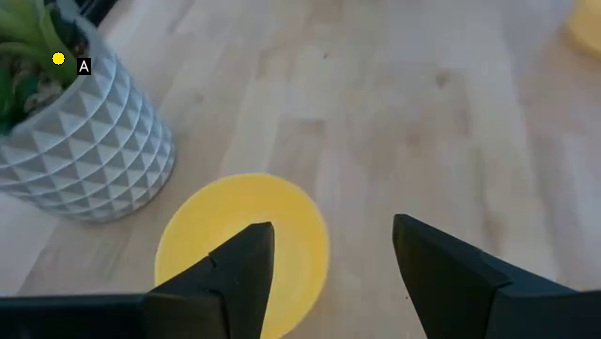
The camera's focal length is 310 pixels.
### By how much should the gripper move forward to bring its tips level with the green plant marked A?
10.3 centimetres

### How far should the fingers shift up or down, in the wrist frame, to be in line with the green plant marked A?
Up: 5.8 centimetres

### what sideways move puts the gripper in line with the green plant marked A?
Left: 16.2 centimetres

